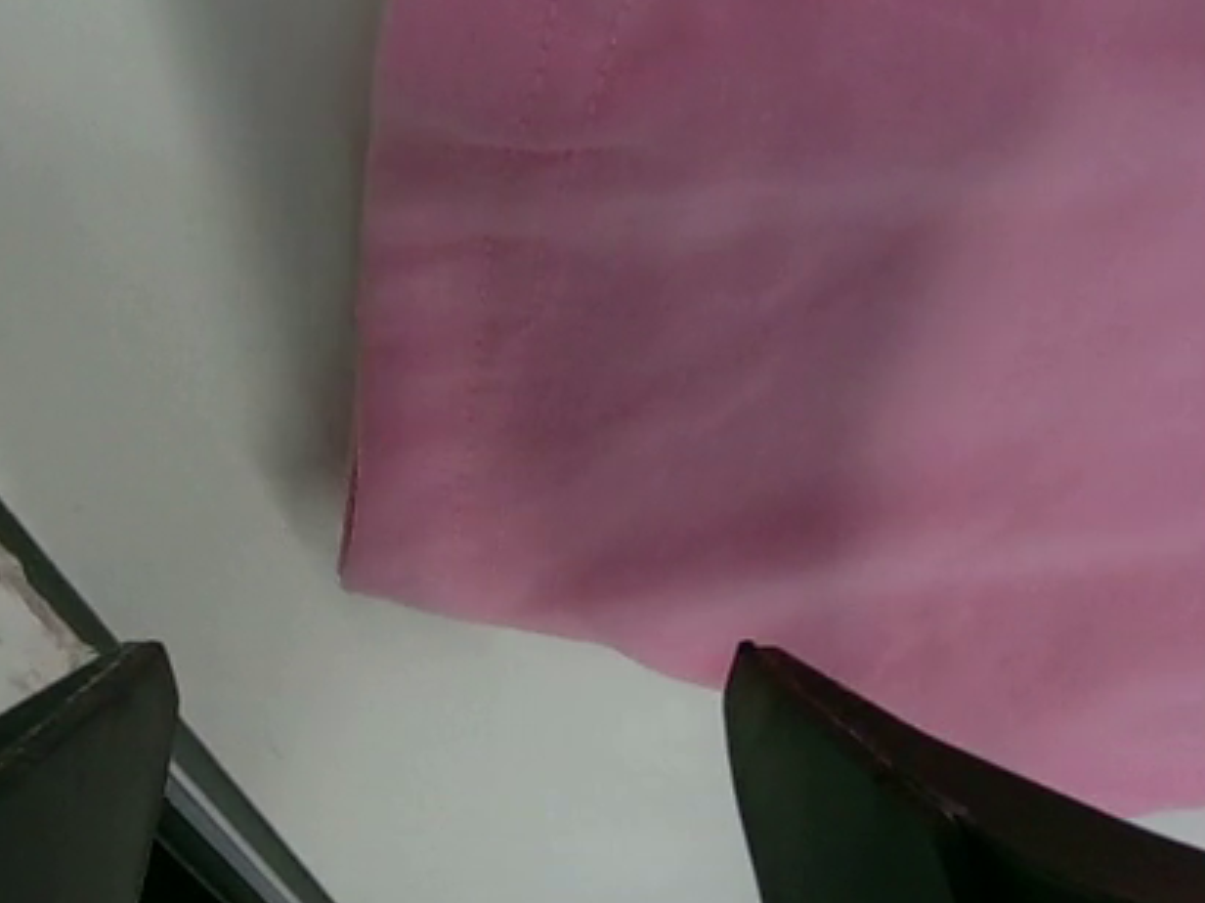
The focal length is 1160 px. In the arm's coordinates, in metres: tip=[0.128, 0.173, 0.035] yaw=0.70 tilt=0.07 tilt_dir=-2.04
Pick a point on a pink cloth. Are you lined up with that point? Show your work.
Pink cloth: pixel (878, 192)
Where the gripper would land: (456, 497)
Offset right in the image ≈ 0.046 m
Offset up in the image ≈ 0.053 m
Image right, in the arm's axes = (cos(yaw), sin(yaw)) = (cos(0.70), sin(0.70)) = (0.765, 0.644)
Image up, in the arm's axes = (-sin(yaw), cos(yaw)) = (-0.644, 0.765)
Move = offset right × image right + offset up × image up = 0.046 × (0.765, 0.644) + 0.053 × (-0.644, 0.765) = (0.001, 0.070) m
Goal = tip + move = (0.128, 0.173) + (0.001, 0.070) = (0.129, 0.243) m
Length of the move = √(0.001² + 0.070²) = 0.070 m
Lined up (within 0.02 m)? 0.070 ≥ 0.02, so no
